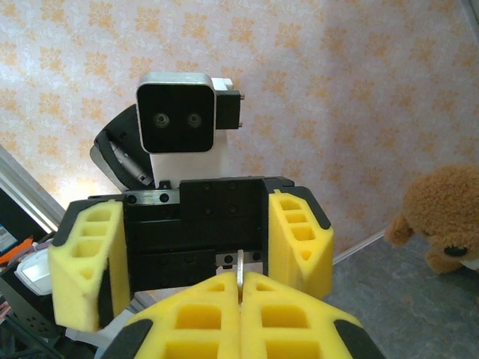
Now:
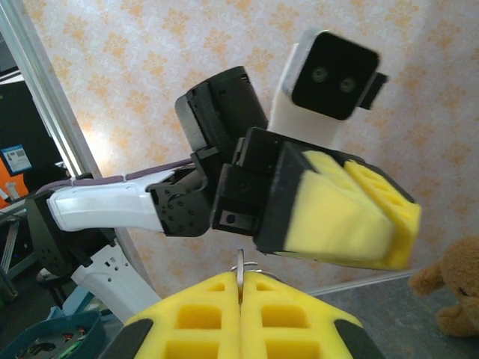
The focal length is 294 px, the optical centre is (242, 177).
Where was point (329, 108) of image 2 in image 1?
moved
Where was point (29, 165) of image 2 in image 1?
[14, 240]
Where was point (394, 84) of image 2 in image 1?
[321, 51]
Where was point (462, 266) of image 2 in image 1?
[418, 209]
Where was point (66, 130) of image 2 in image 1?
[34, 197]
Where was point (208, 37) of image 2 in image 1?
[131, 67]
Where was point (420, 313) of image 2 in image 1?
[412, 261]
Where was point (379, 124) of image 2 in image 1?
[321, 93]
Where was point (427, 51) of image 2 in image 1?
[340, 11]
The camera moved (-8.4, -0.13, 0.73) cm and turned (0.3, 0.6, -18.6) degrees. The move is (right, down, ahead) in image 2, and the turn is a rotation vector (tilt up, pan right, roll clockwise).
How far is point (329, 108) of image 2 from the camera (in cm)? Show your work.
Same point in image 1: it moved, so can't triangulate
Depth by eye ~ 16.8 cm
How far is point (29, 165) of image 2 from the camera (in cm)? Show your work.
Same point in image 1: (14, 240)
Lens distortion: small
Corrected for the turn = (14, 240) rotated by (-0.3, -0.6, 18.6) degrees = (0, 165)
Disparity in x = 0 - 29 = -29 px
Pixels from centre = 0 - 242 = -242 px
Depth = (focal length * move right - pixels from centre * move ahead) / disparity = (294 * (-8.4) - (-242) * 0.73) / (-29) = (-2469.6 - (-176.66)) / (-29) = -2292.94 / (-29) = 79.1 cm
